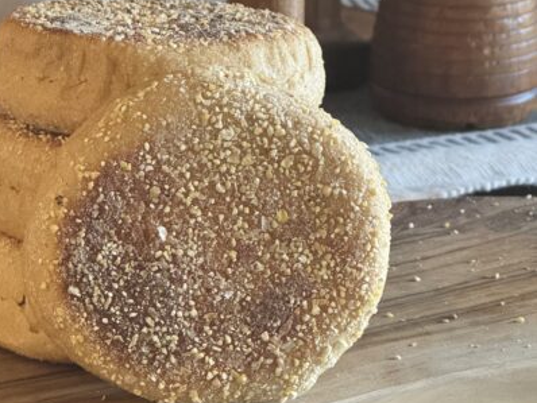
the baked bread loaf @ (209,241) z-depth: 47 cm
